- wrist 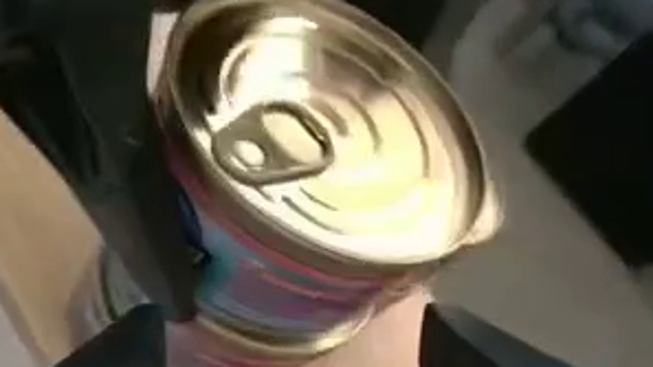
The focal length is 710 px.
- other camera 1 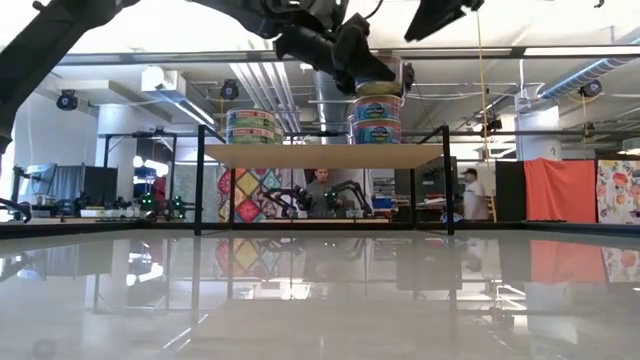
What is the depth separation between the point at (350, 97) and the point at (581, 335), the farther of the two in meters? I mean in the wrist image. Approx. 1.98 m
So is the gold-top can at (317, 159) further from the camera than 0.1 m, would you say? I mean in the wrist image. Yes
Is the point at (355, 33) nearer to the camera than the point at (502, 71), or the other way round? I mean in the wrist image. The point at (355, 33)
